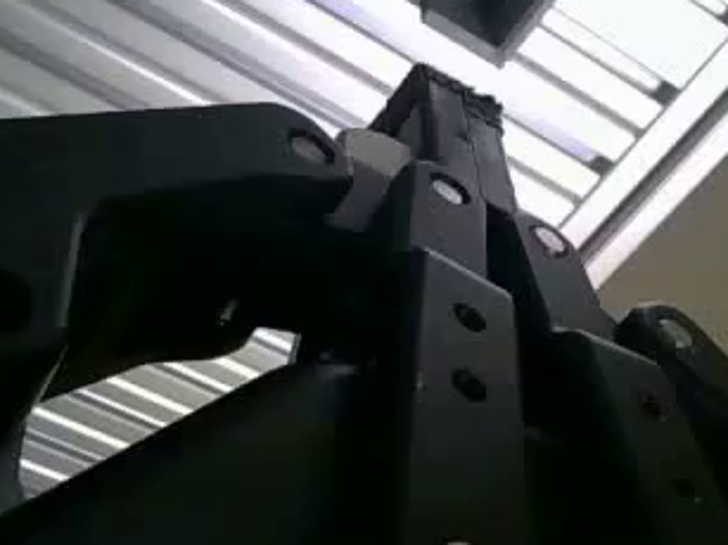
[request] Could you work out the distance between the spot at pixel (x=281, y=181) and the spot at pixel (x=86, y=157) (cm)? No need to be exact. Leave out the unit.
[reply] 2
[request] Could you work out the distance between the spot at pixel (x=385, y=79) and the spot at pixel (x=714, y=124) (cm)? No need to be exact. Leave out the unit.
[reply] 13
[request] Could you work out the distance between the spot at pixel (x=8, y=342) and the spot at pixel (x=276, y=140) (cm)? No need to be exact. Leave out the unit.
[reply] 4
